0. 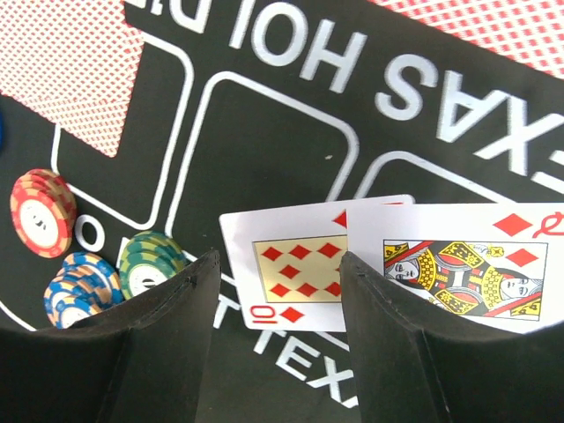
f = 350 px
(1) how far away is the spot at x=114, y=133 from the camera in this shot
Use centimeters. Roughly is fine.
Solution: About 17 centimeters.
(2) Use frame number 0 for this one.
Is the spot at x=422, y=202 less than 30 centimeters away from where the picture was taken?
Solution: Yes.
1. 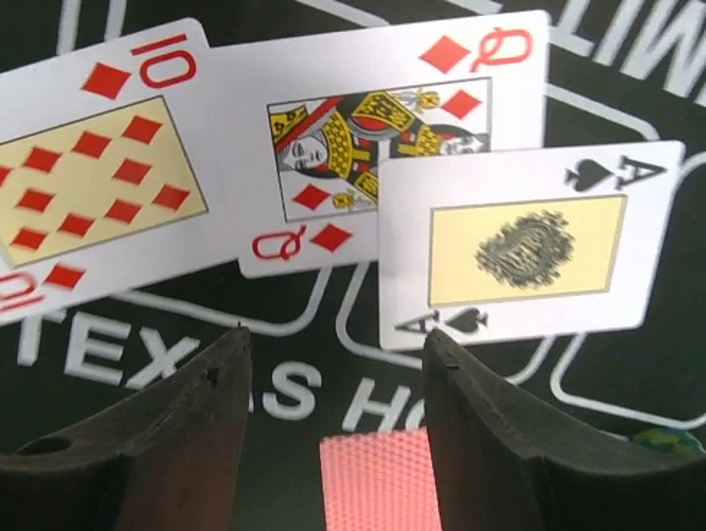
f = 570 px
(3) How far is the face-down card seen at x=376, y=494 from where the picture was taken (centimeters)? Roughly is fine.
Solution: About 21 centimeters.
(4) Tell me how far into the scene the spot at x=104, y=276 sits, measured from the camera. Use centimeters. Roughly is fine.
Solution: About 16 centimeters.
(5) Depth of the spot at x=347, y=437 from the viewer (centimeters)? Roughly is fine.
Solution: About 20 centimeters.
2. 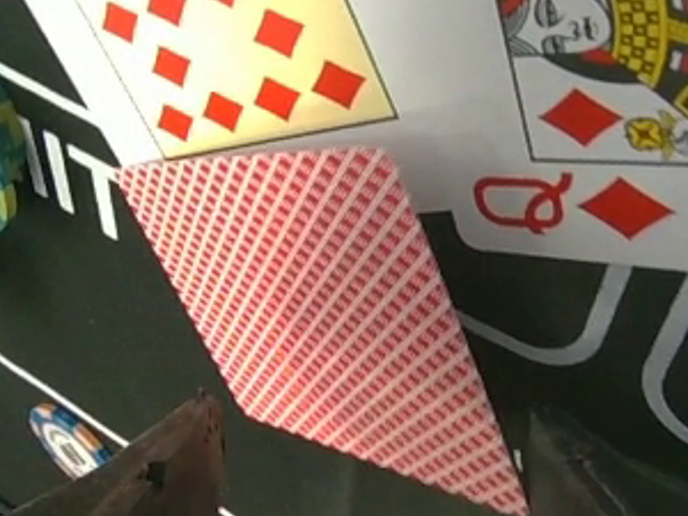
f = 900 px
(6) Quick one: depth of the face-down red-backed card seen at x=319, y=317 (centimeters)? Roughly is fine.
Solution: About 17 centimeters.
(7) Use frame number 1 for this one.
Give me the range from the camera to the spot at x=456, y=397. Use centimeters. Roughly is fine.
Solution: About 11 centimeters.
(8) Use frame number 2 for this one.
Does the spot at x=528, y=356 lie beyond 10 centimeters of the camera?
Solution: Yes.
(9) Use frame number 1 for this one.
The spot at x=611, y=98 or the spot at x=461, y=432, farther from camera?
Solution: The spot at x=611, y=98.
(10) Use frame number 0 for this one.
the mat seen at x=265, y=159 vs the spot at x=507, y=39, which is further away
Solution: The mat seen at x=265, y=159.
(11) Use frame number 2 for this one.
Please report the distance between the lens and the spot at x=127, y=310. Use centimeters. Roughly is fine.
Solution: About 22 centimeters.
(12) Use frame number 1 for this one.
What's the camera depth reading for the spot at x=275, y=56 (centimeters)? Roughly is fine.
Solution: About 14 centimeters.
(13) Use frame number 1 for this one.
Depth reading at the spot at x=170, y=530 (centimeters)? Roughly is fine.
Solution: About 9 centimeters.
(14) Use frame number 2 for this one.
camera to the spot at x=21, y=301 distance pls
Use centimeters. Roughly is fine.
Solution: About 25 centimeters.
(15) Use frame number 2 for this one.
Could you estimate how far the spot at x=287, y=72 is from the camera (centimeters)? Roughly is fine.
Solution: About 14 centimeters.
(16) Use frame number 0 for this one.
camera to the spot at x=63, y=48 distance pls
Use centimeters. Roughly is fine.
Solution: About 17 centimeters.
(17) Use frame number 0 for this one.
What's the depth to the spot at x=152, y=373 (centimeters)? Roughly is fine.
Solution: About 7 centimeters.
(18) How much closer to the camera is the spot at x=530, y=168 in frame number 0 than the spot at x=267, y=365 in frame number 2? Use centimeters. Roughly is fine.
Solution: 7 centimeters.
